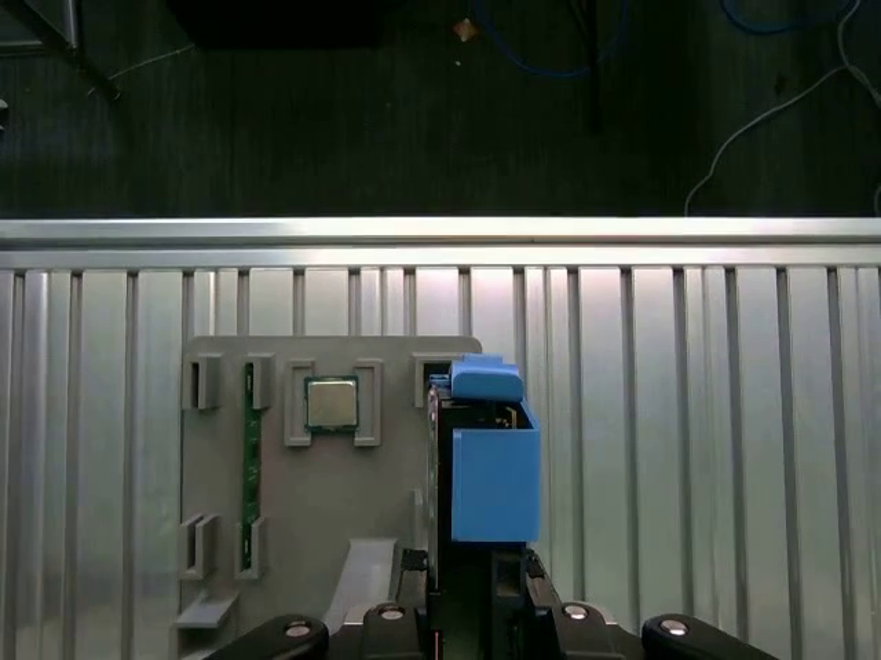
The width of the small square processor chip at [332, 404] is 0.032 meters.
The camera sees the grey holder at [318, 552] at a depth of 0.374 meters.
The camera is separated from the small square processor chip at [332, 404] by 0.366 meters.
